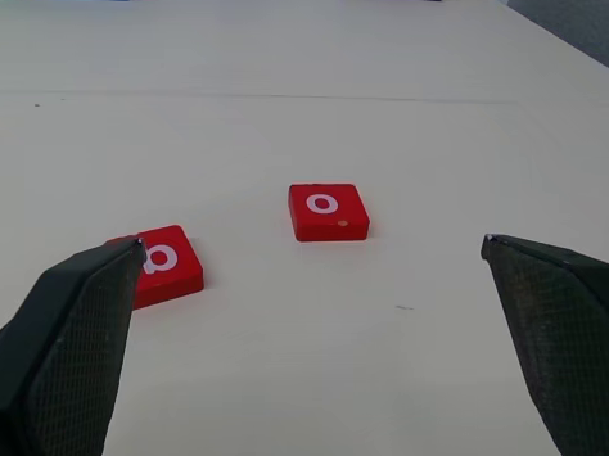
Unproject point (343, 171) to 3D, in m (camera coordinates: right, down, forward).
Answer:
(0.021, -0.031, 0.278)

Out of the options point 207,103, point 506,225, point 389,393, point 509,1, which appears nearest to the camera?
point 389,393

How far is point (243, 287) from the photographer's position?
0.661ft

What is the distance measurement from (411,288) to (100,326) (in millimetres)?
155

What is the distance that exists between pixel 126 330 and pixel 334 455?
0.083m

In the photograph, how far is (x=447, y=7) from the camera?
1.962 feet

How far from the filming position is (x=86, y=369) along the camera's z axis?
71mm

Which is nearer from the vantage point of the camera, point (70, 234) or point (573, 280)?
point (573, 280)

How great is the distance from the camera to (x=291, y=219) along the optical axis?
0.240 m

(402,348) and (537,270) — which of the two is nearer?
(537,270)

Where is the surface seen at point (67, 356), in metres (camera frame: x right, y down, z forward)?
(-0.031, 0.017, 0.065)

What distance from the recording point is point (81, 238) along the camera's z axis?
0.211 meters

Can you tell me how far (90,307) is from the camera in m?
0.072

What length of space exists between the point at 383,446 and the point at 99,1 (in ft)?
1.697

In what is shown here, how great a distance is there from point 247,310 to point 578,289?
131 mm

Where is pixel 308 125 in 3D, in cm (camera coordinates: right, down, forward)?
(0.2, -6.4, 31.6)

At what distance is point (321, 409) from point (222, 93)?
24.1 cm

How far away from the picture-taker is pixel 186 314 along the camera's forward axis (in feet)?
0.614

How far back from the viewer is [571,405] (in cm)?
8.0

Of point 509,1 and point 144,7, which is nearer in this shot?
point 144,7

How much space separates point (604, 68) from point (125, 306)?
501 millimetres

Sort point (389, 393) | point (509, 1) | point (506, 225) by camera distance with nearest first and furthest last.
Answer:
point (389, 393) → point (506, 225) → point (509, 1)

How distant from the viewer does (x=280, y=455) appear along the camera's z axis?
0.476ft
